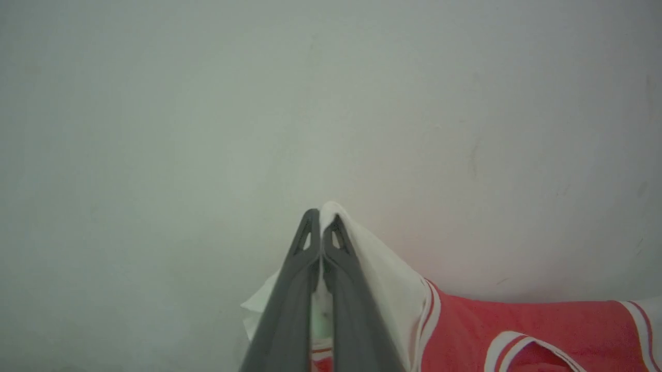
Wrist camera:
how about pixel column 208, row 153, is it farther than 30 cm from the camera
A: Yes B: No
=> B
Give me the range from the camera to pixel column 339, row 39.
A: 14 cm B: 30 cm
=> A
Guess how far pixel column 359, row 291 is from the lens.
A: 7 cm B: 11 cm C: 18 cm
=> A
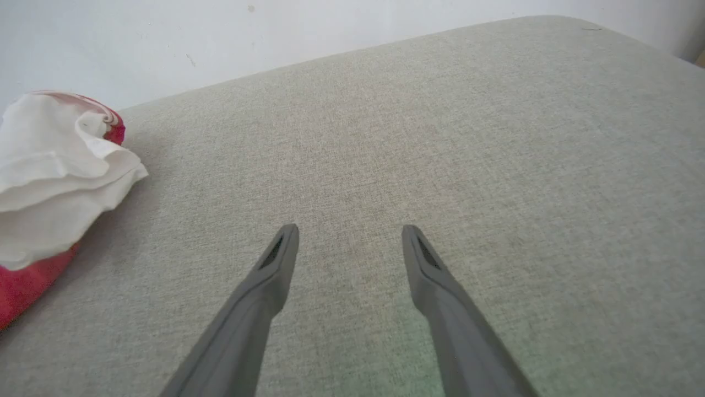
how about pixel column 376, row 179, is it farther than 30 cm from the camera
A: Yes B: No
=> B
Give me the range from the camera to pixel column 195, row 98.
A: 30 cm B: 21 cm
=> A
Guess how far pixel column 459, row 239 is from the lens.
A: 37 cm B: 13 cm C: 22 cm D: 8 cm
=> B
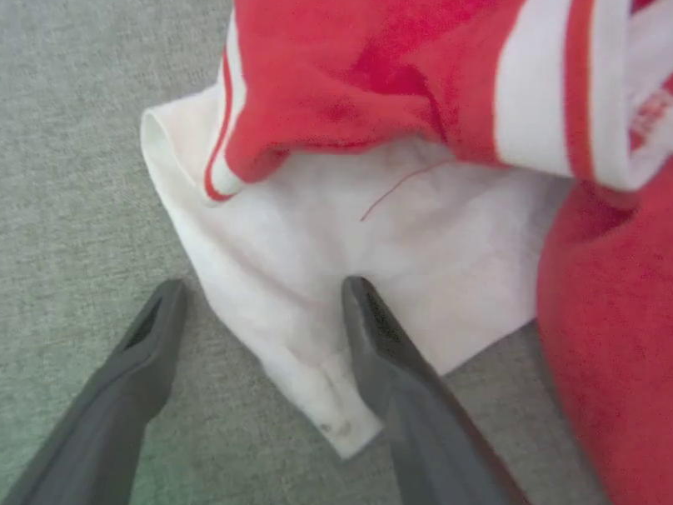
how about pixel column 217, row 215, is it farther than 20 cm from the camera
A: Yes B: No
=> B
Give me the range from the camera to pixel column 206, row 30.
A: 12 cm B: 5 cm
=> A
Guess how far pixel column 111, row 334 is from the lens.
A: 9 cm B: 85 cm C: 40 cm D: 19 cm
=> A
